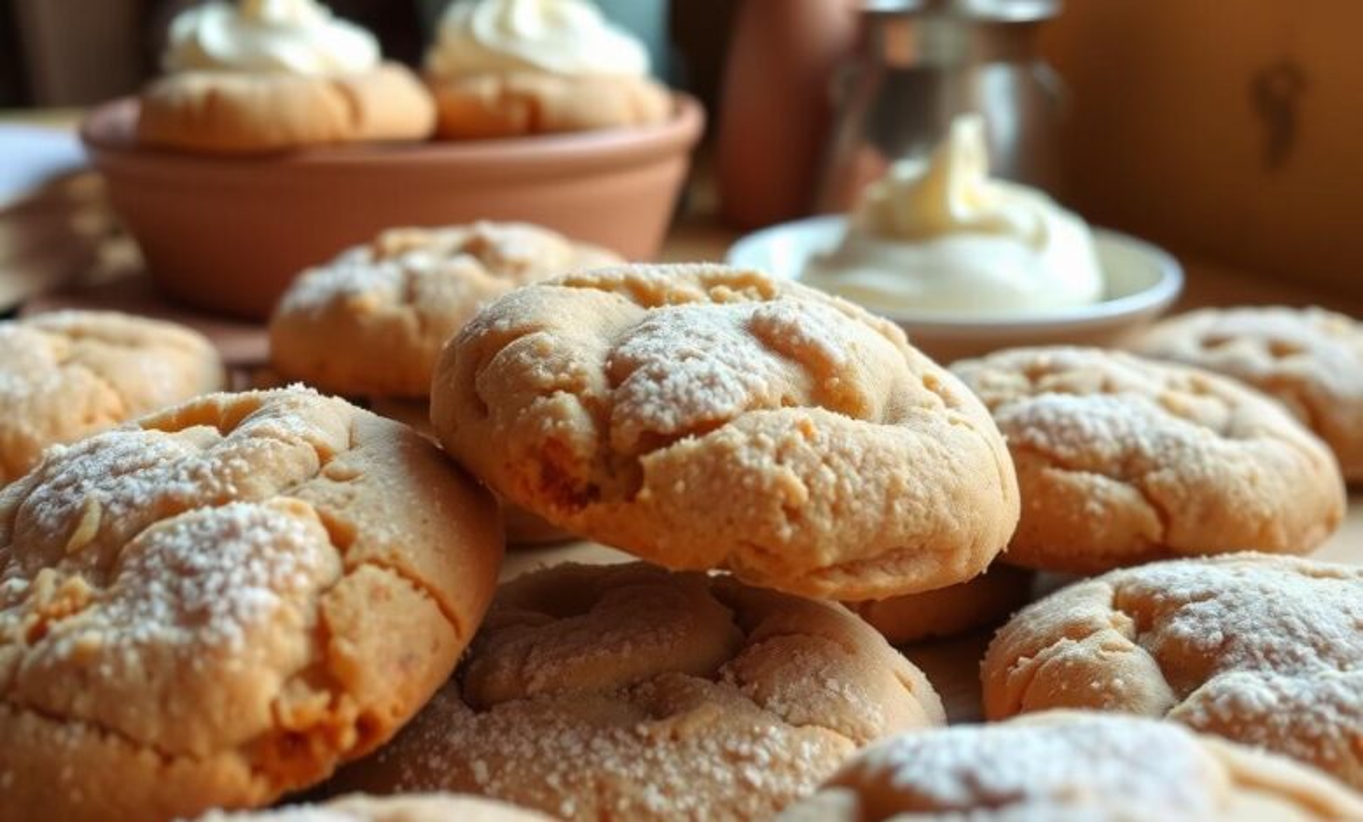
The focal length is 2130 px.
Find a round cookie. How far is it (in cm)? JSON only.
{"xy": [731, 432], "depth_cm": 29.9}
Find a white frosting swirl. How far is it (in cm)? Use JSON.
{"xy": [960, 242], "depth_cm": 45.3}
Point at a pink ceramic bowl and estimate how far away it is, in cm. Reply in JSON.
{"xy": [369, 195], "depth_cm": 47.5}
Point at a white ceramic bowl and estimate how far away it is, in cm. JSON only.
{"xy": [984, 334], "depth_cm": 42.6}
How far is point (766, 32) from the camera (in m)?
0.574
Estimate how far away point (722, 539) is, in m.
0.294
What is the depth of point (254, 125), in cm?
46.4
